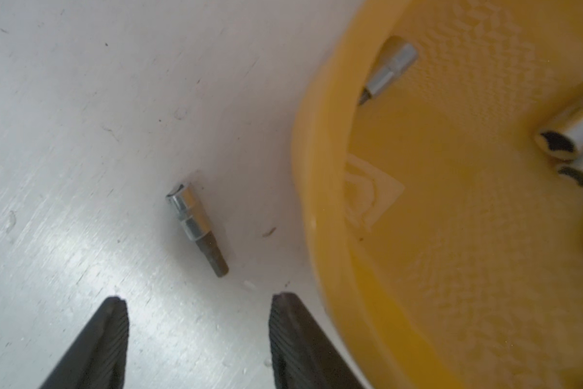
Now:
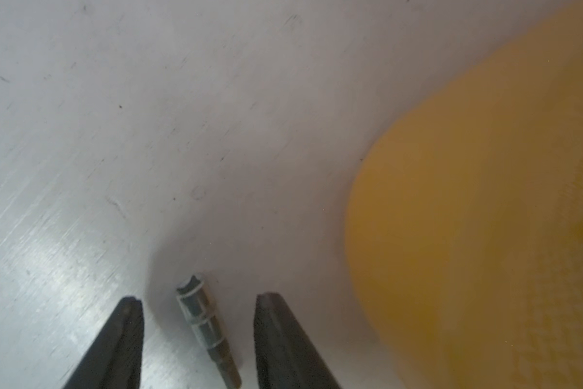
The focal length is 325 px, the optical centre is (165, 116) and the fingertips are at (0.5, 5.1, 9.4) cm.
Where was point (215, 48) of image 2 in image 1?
out of view
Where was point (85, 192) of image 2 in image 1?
[83, 122]
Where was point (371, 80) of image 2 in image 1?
out of view
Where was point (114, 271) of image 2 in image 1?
[113, 188]
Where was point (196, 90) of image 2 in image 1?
[172, 22]
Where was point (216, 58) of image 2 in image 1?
out of view
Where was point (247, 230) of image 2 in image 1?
[225, 141]
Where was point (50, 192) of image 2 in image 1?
[53, 125]
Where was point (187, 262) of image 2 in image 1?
[175, 174]
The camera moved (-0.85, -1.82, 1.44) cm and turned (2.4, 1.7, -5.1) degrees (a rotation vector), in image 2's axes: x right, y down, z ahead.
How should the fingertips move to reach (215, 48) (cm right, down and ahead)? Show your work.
Match in image 1: out of view, so can't triangulate
Estimated depth ~ 10.2 cm
Right of the camera = (x - centre x) * depth / focal length = (215 - 165) * 10.2 / 325 = 1.6 cm
Down from the camera = (y - centre y) * depth / focal length = (48 - 116) * 10.2 / 325 = -2.1 cm
From the fingertips = (right, down, depth) - fingertips = (1.6, -2.1, 10.2) - (0.5, 5.1, 9.4) = (1.1, -7.2, 0.8) cm
If I closed now, would that point be between the fingertips? no
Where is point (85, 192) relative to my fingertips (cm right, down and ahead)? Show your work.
Match in image 1: (83, 122)
Lens distortion: small
Corrected for the turn = (83, 122) rotated by (-2.4, -1.7, 5.1) degrees = (72, 128)
Parallax in y = 128 - 192 = -64 px
Pixels from centre = 128 - 116 = 12 px
Depth = (focal length * move down - pixels from centre * move ahead) / parallax = (325 * (-1.82) - 12 * 1.44) / (-64) = (-591.5 - 17.28) / (-64) = -608.78 / (-64) = 9.5 cm
Right of the camera = (x - centre x) * depth / focal length = (85 - 165) * 9.5 / 325 = -2.3 cm
Down from the camera = (y - centre y) * depth / focal length = (192 - 116) * 9.5 / 325 = 2.2 cm
From the fingertips = (right, down, depth) - fingertips = (-2.3, 2.2, 9.5) - (0.5, 5.1, 9.4) = (-2.8, -2.9, 0.1) cm
If I closed now, would that point be between the fingertips? no
